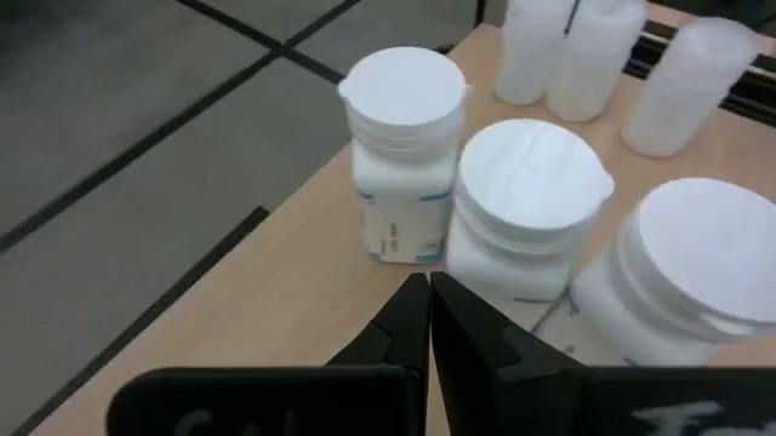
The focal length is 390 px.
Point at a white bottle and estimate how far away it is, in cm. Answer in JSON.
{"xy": [403, 89], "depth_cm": 12.7}
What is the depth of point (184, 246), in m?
1.255
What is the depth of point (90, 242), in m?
1.272
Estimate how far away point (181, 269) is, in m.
1.213
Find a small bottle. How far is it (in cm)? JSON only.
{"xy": [610, 19], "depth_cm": 18.3}
